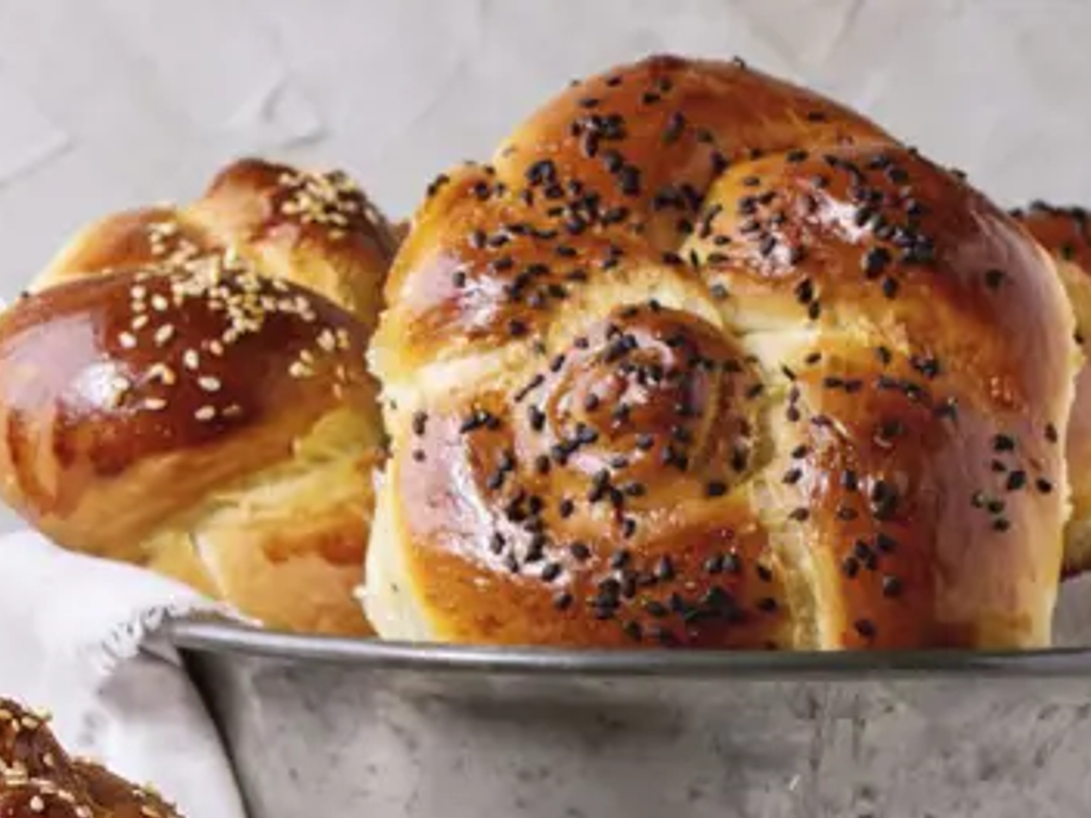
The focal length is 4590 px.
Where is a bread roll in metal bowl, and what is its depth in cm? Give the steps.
Position in the image: (720, 385)
Edge pixels: (373, 367), (1067, 410)
Span in pixels = sqrt((1067 - 373)^2 + (410 - 367)^2) = 695 px
Real span ≈ 14.5 cm
Distance from the camera = focal length * real span / span in pixels = 4590 * 14.5 / 695 = 95.8 cm
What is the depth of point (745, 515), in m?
0.948
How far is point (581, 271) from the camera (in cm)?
96.9
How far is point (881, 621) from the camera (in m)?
0.939
